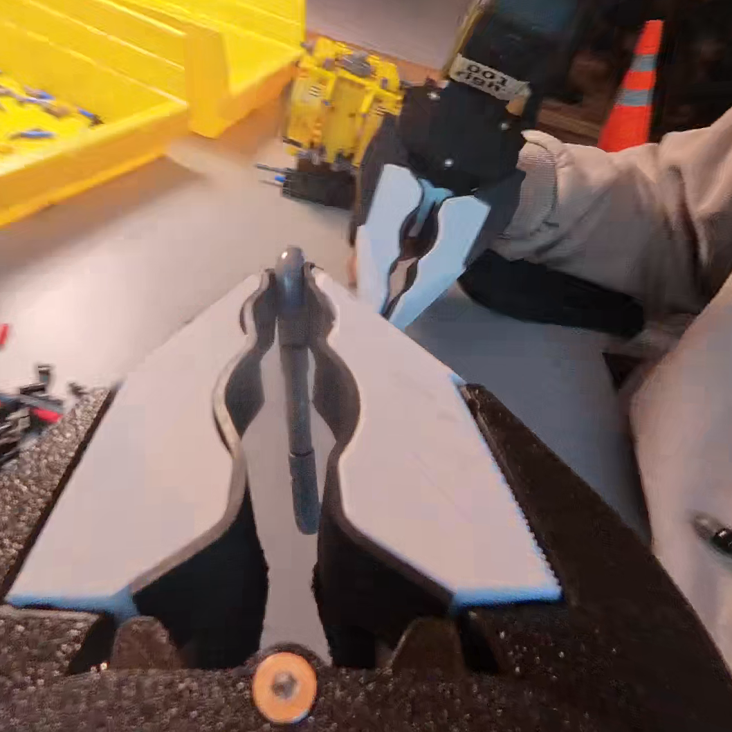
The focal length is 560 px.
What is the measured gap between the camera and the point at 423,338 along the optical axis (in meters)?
0.391

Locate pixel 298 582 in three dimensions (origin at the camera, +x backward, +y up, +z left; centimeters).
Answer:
(-25.0, -9.4, 3.3)

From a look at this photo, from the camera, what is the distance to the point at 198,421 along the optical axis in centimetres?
8.6

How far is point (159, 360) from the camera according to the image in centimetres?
9.8

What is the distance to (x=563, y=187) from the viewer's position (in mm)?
432

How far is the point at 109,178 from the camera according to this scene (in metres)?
0.411

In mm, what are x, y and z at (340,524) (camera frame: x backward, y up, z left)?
(-74, -20, 4)

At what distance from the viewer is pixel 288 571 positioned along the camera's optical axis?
0.829ft

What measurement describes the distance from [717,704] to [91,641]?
0.064 m

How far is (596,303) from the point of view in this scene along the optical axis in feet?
1.552

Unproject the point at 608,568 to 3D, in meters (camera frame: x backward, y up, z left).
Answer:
(-0.073, -0.024, -0.028)

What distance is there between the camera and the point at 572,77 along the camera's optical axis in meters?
3.721

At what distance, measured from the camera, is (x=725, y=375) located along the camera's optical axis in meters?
0.305
